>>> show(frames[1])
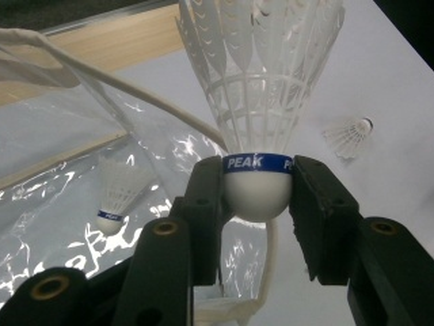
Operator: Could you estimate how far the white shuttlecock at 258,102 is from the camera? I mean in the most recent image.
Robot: Roughly 0.093 meters
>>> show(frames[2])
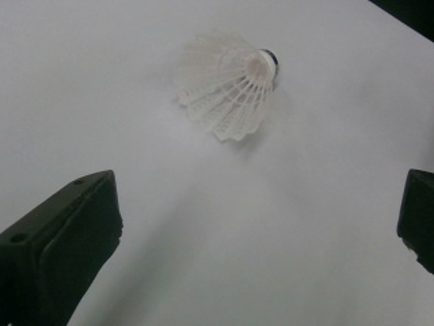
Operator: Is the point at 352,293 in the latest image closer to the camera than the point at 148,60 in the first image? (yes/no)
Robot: Yes
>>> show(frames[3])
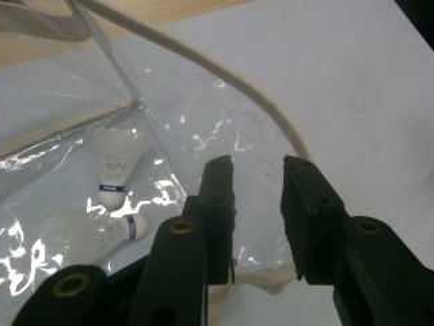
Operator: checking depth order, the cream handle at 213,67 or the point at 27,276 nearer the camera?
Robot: The cream handle at 213,67
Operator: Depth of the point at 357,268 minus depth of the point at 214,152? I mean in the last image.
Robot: Roughly -0.307 meters
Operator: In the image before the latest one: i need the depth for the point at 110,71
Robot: Roughly 0.197 meters
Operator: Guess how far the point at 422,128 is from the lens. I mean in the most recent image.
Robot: Roughly 0.469 meters
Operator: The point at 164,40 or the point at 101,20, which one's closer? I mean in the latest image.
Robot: The point at 164,40
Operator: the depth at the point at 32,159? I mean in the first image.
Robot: Roughly 0.346 meters
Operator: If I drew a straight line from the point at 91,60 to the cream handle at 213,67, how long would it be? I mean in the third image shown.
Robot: Roughly 0.269 meters
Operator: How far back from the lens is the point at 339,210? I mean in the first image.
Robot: Roughly 0.071 meters
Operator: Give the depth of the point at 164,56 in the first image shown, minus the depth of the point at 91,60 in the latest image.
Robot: 0.068 meters
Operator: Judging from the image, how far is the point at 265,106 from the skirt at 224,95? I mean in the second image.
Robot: Roughly 0.030 meters
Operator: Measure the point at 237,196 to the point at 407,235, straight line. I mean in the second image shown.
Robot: Roughly 0.106 meters
